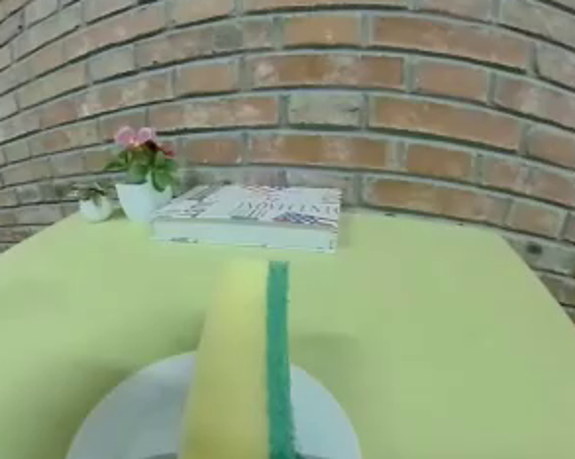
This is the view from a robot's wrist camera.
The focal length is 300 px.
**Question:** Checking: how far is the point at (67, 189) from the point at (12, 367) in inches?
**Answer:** about 22.2 in

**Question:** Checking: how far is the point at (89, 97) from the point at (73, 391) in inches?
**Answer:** about 22.8 in

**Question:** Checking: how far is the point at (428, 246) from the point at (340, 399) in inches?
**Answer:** about 11.3 in

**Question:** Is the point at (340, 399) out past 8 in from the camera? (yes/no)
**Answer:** no

